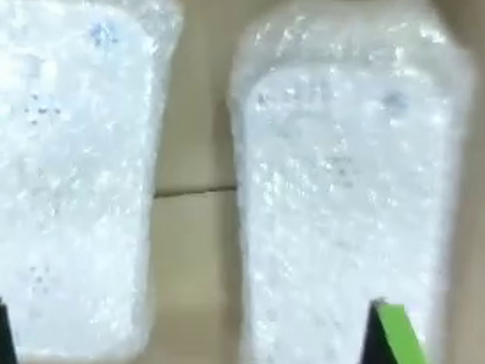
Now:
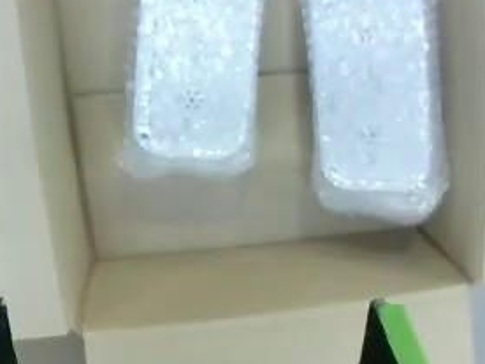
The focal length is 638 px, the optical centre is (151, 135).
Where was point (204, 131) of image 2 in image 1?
[62, 322]
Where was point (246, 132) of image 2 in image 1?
[133, 323]
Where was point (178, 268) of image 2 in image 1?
out of view
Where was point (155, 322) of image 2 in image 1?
out of view
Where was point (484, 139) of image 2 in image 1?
out of view
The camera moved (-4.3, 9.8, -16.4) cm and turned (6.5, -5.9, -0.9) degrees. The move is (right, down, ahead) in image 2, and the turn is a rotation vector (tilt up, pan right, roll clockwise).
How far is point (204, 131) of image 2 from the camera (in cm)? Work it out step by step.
Match in image 1: (62, 322)
Lens distortion: too large to triangulate
Estimated depth ≈ 38.6 cm
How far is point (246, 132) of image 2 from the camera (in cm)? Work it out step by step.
Match in image 1: (133, 323)
Lens distortion: too large to triangulate
Estimated depth ≈ 38.7 cm
